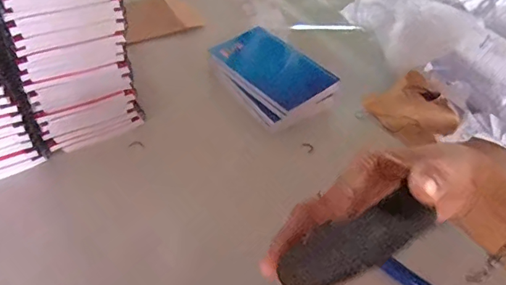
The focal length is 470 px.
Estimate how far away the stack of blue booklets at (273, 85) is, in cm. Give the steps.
Edges: (215, 45), (318, 112)
True span ≈ 13.5 cm
Span in the image = sqrt((318 - 215)^2 + (112 - 45)^2) = 123 px
Distance = focal length * true span / span in the image = 470 * 13.5 / 123 = 51.6 cm
